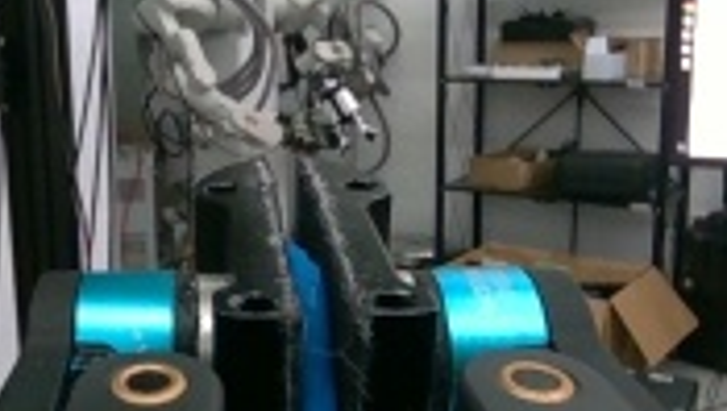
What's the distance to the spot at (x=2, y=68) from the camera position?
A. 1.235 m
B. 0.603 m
A. 1.235 m
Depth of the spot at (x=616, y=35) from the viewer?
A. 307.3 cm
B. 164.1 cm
A. 307.3 cm
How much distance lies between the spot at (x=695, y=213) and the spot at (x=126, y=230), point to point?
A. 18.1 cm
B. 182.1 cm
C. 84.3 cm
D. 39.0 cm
B. 182.1 cm
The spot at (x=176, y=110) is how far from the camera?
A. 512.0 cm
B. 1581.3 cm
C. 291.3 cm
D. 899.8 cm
C. 291.3 cm
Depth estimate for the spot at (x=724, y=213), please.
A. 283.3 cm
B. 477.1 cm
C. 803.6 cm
A. 283.3 cm
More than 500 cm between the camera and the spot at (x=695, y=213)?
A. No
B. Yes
A. No
